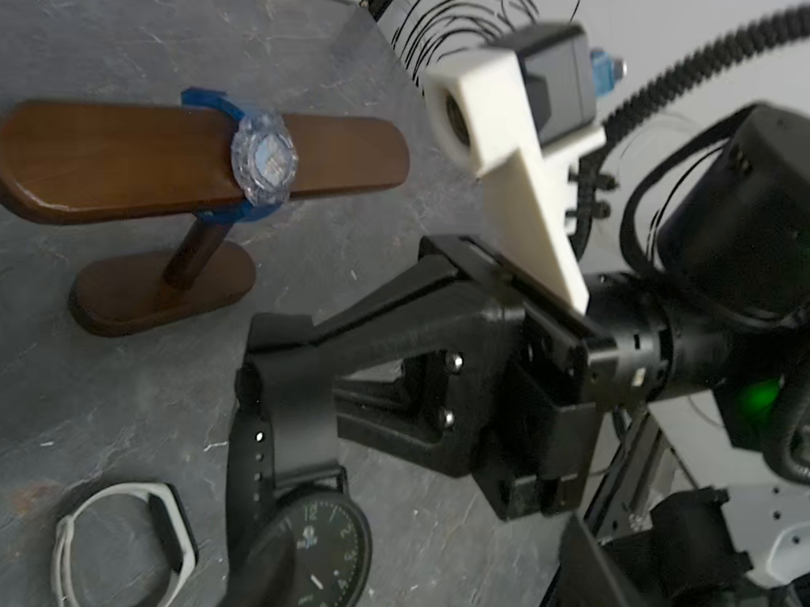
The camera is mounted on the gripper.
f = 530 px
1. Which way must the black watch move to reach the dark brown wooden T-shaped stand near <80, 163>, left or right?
left
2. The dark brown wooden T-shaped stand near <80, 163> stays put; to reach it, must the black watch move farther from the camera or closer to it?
farther
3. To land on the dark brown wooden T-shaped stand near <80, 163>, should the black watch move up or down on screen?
up
